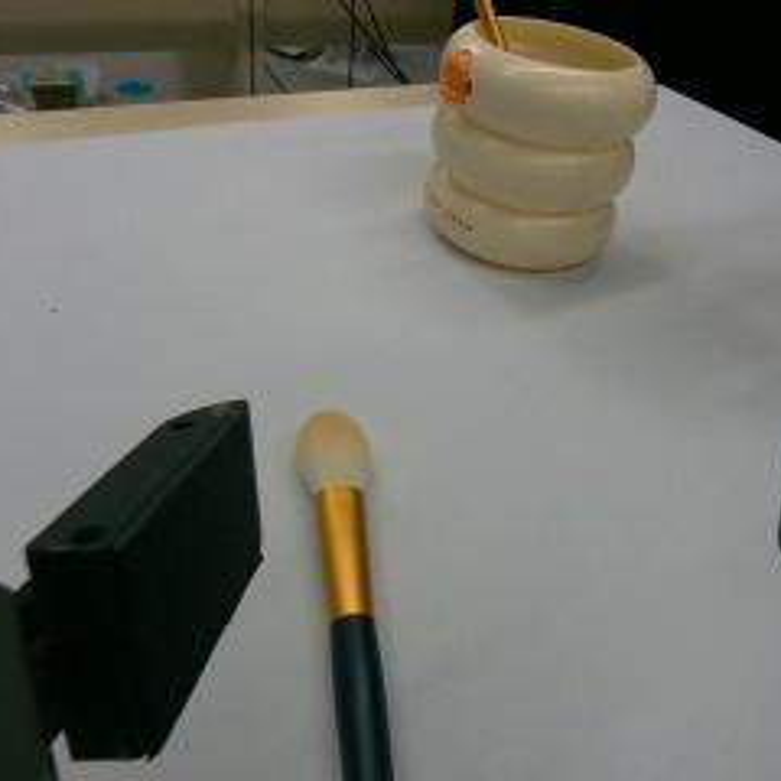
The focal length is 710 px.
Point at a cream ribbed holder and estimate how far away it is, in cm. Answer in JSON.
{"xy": [548, 102], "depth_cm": 30.0}
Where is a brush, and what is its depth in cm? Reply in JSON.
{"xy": [333, 447], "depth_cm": 23.3}
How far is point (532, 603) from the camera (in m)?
0.216
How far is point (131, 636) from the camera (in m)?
0.065
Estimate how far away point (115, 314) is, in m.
0.287
